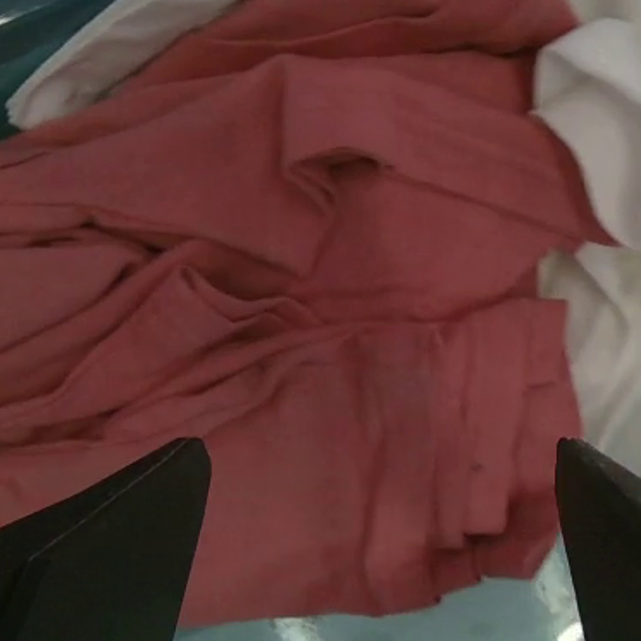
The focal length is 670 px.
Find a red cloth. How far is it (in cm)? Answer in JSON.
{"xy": [269, 254], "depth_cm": 21.9}
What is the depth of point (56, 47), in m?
0.216
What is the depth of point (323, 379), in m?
0.230
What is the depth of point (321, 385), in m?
0.230
